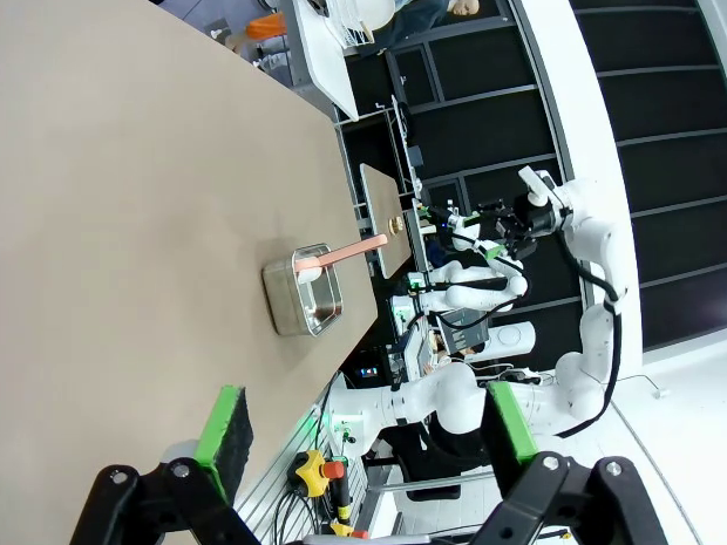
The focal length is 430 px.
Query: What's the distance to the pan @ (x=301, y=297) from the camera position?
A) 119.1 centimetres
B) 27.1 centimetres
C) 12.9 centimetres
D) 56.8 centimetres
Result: D)
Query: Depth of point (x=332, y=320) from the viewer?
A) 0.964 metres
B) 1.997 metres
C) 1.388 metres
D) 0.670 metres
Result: D)
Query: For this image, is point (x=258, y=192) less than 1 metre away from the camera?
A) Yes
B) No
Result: A)
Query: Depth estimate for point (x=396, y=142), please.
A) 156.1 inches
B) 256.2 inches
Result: A)
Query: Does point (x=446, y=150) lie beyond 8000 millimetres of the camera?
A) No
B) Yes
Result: A)
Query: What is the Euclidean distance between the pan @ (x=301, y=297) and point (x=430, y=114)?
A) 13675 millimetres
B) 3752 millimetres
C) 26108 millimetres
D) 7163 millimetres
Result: B)
